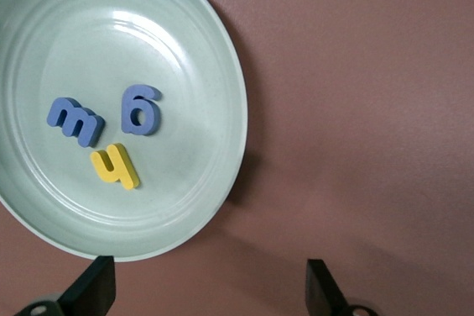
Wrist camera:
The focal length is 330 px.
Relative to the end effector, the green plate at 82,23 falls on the left.
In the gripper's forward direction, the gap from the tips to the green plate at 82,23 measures 65 mm.
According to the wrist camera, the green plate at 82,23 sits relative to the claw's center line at 143 mm up.
